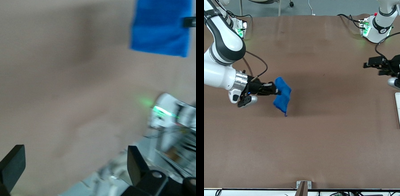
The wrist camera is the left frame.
Prompt: Is the towel near x=162, y=21 left or right of the robot hand?
A. right B. left
Response: A. right

Prompt: Determine the axial distance between the fingertips and the towel near x=162, y=21.
A. 28.5 centimetres B. 9.5 centimetres C. 49.5 centimetres D. 16.5 centimetres
Response: A. 28.5 centimetres

